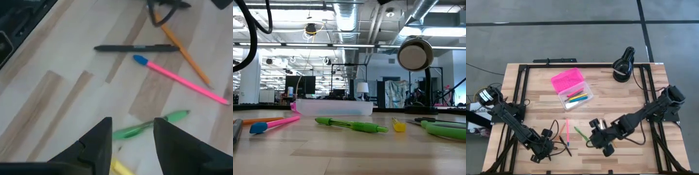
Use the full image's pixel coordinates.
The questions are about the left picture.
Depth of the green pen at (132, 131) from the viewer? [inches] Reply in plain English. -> The distance between the camera and the green pen at (132, 131) comes out to 10.1 inches.
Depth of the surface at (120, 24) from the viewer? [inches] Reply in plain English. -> The distance between the camera and the surface at (120, 24) comes out to 12.4 inches.
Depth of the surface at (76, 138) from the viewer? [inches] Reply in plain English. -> The distance between the camera and the surface at (76, 138) comes out to 9.8 inches.
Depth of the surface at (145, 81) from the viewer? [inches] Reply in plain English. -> The distance between the camera and the surface at (145, 81) comes out to 11.6 inches.
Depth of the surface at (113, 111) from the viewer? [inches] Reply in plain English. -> The distance between the camera and the surface at (113, 111) comes out to 10.6 inches.
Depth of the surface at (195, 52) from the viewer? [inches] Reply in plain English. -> The distance between the camera and the surface at (195, 52) comes out to 13.0 inches.
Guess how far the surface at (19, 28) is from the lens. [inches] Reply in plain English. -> The camera sees the surface at (19, 28) at a depth of 10.7 inches.
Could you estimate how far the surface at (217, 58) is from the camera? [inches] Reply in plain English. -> The distance between the camera and the surface at (217, 58) comes out to 13.2 inches.
